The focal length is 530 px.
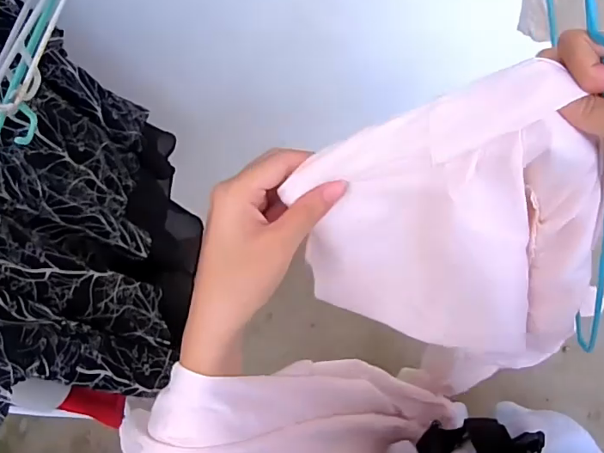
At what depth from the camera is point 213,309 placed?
0.281m

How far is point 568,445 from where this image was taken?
0.413 metres

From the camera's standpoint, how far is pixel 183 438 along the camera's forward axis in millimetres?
288

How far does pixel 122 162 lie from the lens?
0.779 m

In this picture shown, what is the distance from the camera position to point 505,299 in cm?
30.5

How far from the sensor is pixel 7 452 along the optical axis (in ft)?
5.196

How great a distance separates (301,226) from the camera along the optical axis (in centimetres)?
29.0

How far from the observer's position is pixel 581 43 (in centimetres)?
19.4

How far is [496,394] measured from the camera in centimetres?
118.7
